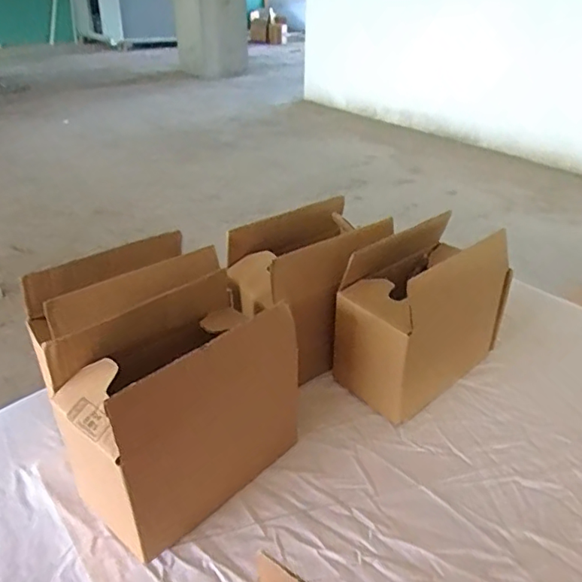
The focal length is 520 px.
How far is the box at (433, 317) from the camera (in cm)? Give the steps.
Opposite edges: (414, 226), (413, 416)
Actual span: about 20.3 cm
Apparent span = sqrt((414 - 413)^2 + (416 - 226)^2) = 190 px
Distance = focal length * actual span / apparent span = 520 * 20.3 / 190 = 55.6 cm
